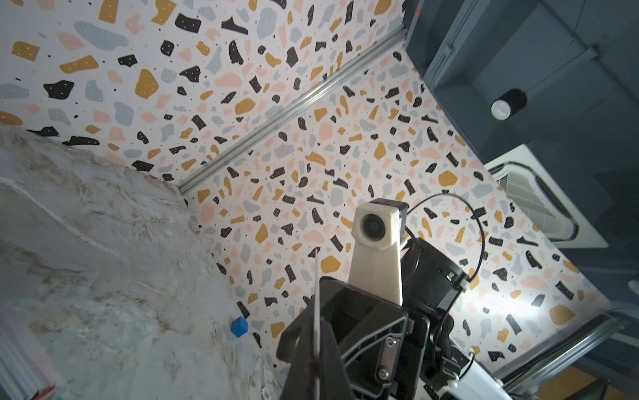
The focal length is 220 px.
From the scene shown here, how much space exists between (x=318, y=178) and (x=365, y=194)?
0.177m

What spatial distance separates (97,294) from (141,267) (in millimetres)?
101

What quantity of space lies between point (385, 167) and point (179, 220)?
67.6cm

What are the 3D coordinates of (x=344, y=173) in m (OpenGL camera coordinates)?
(0.103, 0.122, -0.795)

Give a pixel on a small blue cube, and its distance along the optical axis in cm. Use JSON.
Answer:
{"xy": [239, 327], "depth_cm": 57.4}

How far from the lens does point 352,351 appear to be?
5.25 inches

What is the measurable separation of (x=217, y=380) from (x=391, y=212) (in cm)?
48.8

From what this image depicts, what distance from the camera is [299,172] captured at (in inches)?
31.46

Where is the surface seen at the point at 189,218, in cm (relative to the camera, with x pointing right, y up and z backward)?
(-39.4, -2.3, -70.0)

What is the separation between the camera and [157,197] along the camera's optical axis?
23.96 inches

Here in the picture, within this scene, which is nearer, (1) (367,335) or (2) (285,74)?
(1) (367,335)

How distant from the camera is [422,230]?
2.496 feet

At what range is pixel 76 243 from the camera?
0.349 meters

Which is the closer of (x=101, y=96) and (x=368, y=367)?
(x=368, y=367)

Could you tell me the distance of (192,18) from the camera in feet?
1.350

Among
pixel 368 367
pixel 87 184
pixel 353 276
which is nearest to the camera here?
pixel 368 367

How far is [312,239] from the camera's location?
30.46 inches

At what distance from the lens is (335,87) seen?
0.814m
